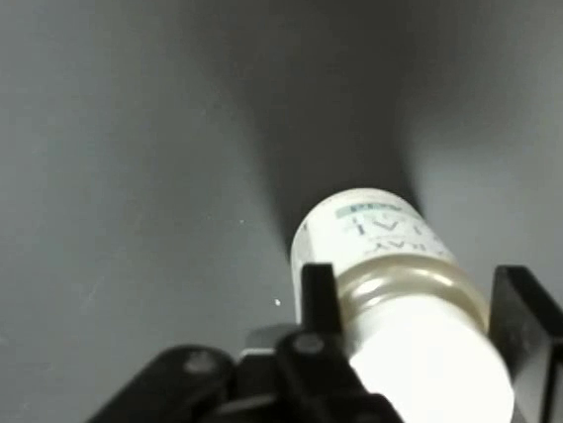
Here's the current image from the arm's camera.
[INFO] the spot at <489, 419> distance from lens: 15.2 cm
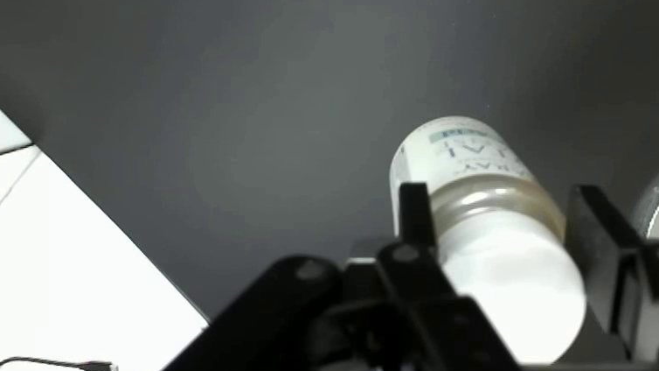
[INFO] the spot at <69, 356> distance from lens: 60.6 cm
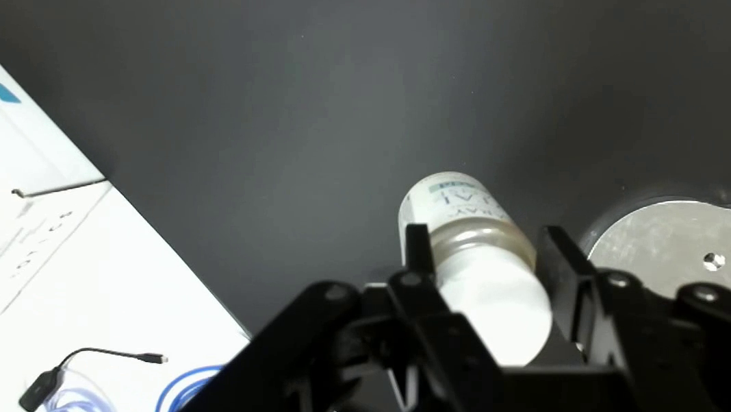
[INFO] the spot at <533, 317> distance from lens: 16.0 cm
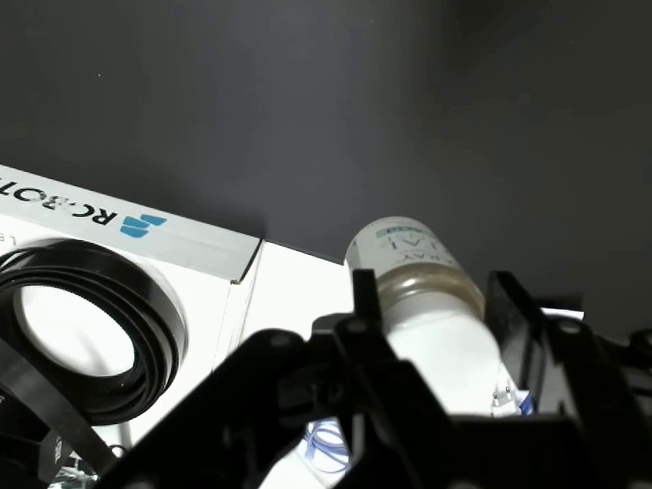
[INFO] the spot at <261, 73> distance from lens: 49.5 cm
